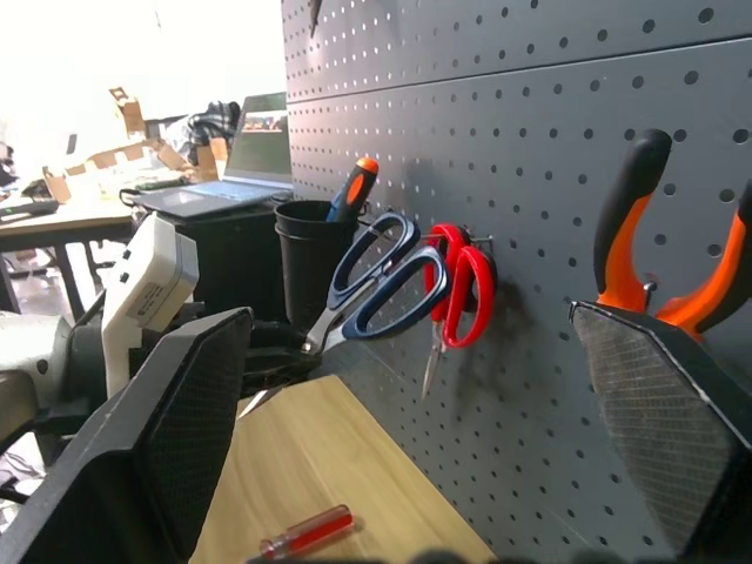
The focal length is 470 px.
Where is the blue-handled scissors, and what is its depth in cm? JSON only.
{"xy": [390, 273], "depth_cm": 28.0}
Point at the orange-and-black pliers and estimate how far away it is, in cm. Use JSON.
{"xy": [700, 310], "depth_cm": 18.3}
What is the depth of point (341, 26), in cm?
46.5
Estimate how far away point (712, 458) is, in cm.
6.3
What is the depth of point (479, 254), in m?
0.290
